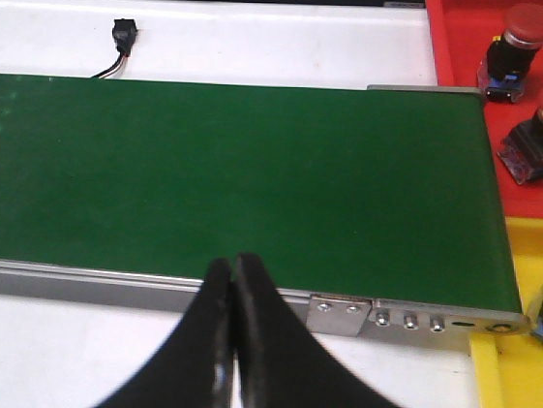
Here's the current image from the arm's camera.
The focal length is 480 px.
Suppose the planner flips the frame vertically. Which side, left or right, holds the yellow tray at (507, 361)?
right
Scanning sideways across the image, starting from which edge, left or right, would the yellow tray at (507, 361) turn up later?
left
